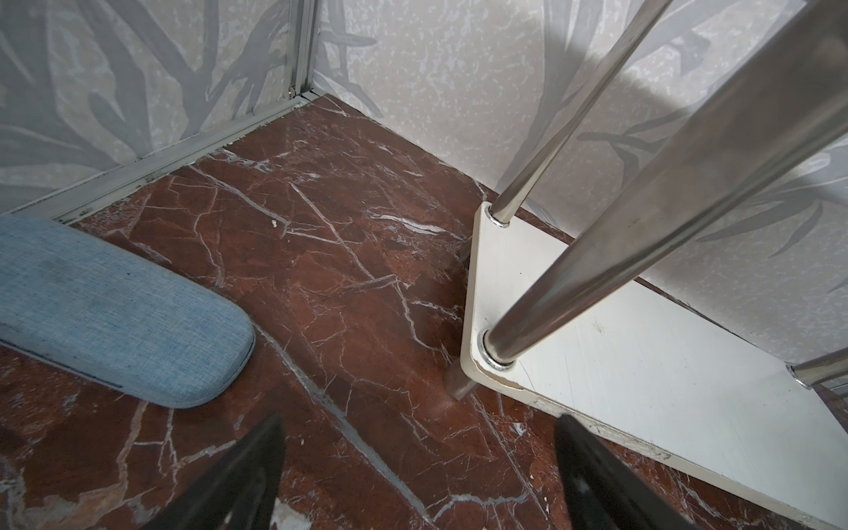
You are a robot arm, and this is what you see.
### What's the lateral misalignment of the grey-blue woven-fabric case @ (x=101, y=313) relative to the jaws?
Left 16.7 cm

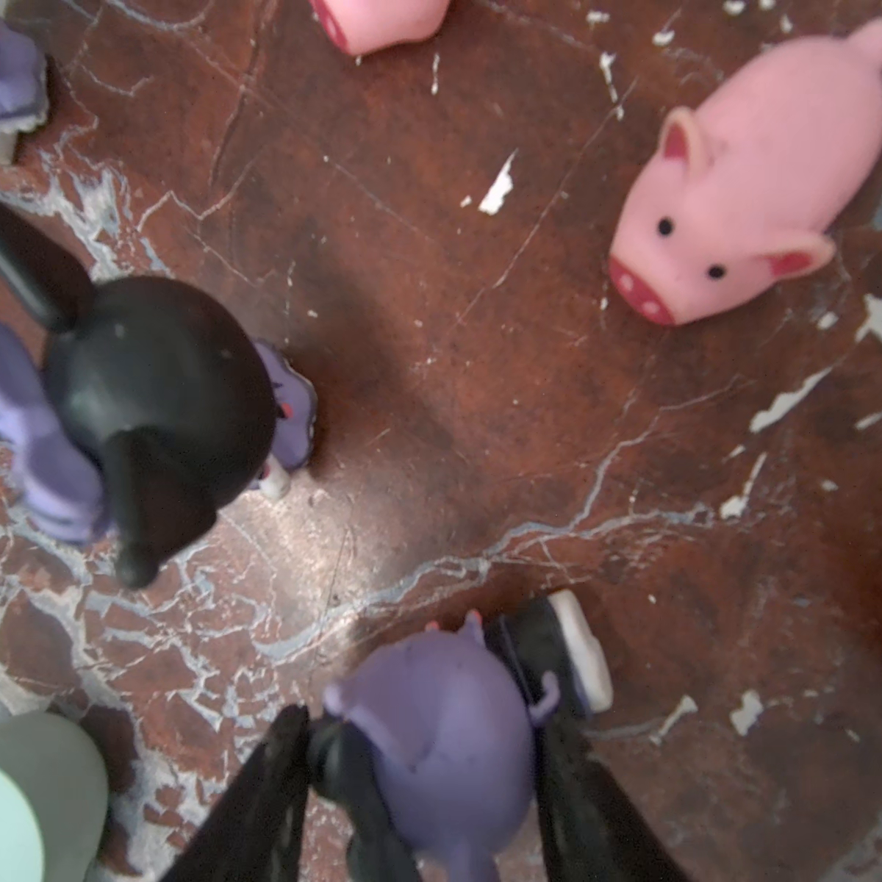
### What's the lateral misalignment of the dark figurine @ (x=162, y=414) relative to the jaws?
Left 3.3 cm

